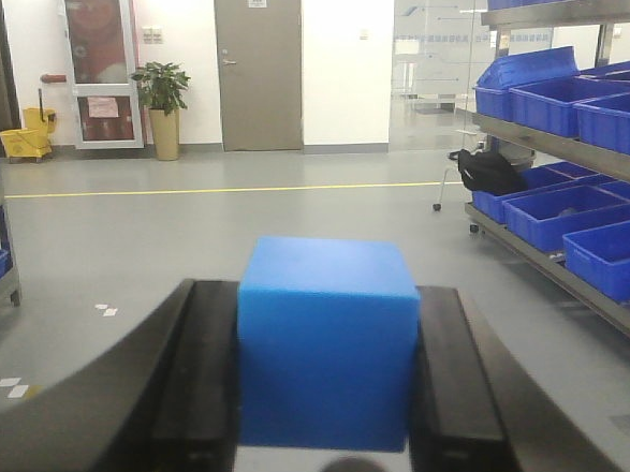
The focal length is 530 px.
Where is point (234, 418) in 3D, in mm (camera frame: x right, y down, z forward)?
(-14, 31, 92)

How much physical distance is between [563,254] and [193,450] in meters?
2.360

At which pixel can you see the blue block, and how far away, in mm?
[327, 360], 96 mm

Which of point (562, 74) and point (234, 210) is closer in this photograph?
point (562, 74)

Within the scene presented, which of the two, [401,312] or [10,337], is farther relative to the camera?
[10,337]

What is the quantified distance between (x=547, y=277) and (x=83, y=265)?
2281 millimetres

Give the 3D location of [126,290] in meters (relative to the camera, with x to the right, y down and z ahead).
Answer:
(-0.871, 0.249, 2.466)

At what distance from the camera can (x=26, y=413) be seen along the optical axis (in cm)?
6.8

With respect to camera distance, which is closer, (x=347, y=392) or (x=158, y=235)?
(x=347, y=392)

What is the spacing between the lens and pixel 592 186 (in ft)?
8.202

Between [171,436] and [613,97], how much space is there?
2265mm

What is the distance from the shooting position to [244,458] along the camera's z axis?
1.498 metres

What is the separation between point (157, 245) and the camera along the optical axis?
9.747ft

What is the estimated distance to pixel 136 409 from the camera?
0.072 m

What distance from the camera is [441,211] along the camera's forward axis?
3391 millimetres

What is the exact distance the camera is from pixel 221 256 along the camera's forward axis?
2.788m

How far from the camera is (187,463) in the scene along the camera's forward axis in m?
0.076

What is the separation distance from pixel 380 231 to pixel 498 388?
3041 millimetres
